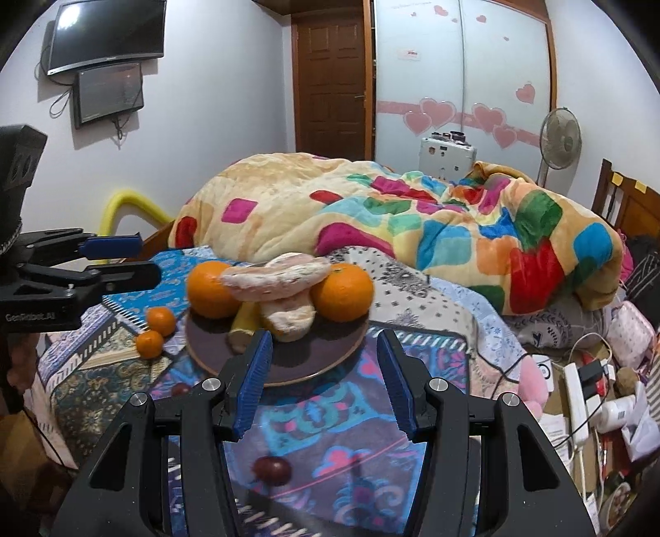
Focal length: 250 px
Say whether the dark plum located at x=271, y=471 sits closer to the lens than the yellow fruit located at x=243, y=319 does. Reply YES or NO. YES
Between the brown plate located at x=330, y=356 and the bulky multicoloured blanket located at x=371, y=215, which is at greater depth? bulky multicoloured blanket
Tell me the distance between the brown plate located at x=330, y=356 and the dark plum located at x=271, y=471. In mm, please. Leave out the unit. 108
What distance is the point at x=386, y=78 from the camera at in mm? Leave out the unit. 1476
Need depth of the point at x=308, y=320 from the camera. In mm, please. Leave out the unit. 204
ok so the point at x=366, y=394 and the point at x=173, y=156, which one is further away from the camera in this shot point at x=173, y=156
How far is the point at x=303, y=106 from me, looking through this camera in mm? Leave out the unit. 2315
